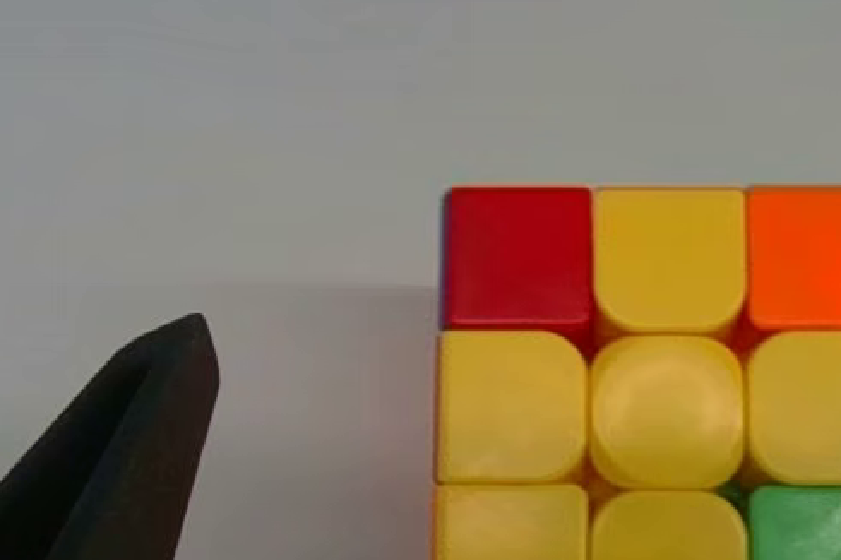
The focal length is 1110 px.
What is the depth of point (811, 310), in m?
0.140
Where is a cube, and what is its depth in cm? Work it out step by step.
Location: (670, 415)
Edges: (590, 413), (744, 413)
Size in pixels = 744 − 590 = 154 px
Real size ≈ 1.9 cm
Distance from the camera = focal length × real size / size in pixels = 1110 × 1.9 / 154 = 13.7 cm
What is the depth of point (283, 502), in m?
0.195
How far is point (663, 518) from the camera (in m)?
0.136
